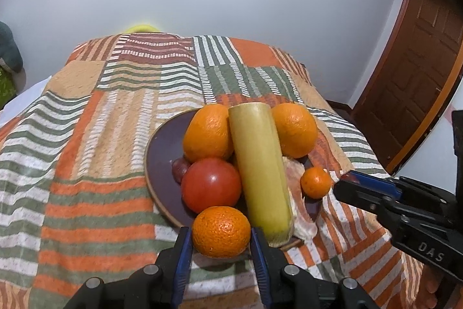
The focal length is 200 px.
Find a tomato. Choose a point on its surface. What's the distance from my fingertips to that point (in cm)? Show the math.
Where the fingertips would meet: at (223, 233), depth ~ 13.1 cm
Tomato: at (211, 185), depth ~ 14.1 cm
Forward = object depth - fingertip depth = 14.1 - 13.1 = 1.0 cm
Right of the fingertips ~ -0.8 cm
Down from the fingertips ~ -3.2 cm
Total distance = sqrt(forward**2 + right**2 + down**2) = sqrt(1.0**2 + (-0.8)**2 + (-3.2)**2) = 3.4 cm
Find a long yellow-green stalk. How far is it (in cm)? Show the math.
Location: (259, 174)
Edge pixels: (241, 179), (284, 170)
Span in pixels = sqrt((284 - 241)**2 + (179 - 170)**2) = 44 px
Physical span ~ 3.2 cm
Distance = focal length * physical span / span in pixels = 200 * 3.2 / 44 = 14.5 cm
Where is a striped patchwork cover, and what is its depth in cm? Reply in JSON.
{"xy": [93, 154], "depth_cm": 17.9}
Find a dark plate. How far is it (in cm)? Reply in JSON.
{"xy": [161, 161], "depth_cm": 18.5}
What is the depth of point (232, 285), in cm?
14.1
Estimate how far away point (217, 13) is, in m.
0.886
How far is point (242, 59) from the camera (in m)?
0.403
